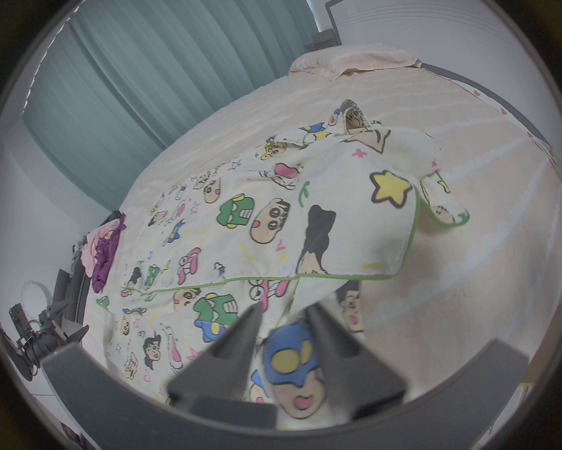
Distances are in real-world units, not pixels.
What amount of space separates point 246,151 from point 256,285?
0.236 meters

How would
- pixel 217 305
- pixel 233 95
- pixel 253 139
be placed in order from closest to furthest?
pixel 217 305 → pixel 253 139 → pixel 233 95

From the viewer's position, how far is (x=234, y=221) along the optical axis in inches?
6.74

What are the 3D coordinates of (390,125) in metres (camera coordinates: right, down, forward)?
(0.162, -0.147, 0.167)

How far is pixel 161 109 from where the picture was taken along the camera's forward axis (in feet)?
2.977

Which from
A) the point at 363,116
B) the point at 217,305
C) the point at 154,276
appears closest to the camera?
the point at 217,305

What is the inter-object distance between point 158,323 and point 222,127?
1.854ft

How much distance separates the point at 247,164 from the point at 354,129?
163 millimetres

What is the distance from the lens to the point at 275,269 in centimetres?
12.4

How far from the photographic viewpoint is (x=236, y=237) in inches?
6.18

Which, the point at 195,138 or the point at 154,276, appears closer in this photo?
the point at 154,276

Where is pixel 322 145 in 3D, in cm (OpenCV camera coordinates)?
(4.5, -8.6, 14.9)

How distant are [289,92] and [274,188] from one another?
0.473m

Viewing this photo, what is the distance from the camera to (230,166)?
0.813 feet

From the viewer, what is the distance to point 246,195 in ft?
0.604

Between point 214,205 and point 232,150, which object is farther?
point 232,150

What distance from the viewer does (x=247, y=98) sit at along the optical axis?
67.2cm

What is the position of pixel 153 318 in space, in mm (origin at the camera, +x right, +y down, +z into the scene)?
(-175, 128, 148)

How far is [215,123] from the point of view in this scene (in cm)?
57.4

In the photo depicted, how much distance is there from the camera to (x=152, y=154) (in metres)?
1.198

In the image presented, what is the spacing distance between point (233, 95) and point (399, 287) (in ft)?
5.115

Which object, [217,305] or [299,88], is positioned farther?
[299,88]

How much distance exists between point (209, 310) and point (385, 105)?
40.6 cm
